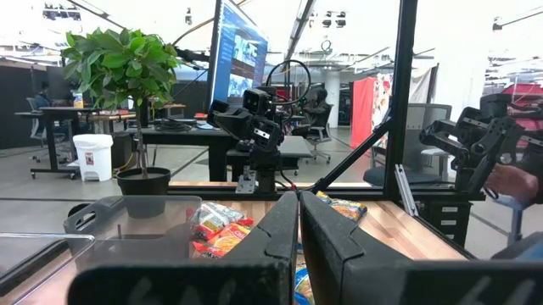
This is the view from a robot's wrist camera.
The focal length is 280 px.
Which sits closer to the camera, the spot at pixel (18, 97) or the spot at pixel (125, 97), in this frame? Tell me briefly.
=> Looks like the spot at pixel (125, 97).
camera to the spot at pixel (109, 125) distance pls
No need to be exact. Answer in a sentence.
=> It's about 4.2m away.
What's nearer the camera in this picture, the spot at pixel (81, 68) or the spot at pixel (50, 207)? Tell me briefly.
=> The spot at pixel (81, 68), by the look of it.
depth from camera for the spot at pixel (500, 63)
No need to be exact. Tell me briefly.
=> 3.7m from the camera.
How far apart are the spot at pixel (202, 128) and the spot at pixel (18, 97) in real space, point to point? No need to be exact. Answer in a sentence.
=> I'd say 5.3m.
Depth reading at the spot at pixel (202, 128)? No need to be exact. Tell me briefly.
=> About 1.2m from the camera.
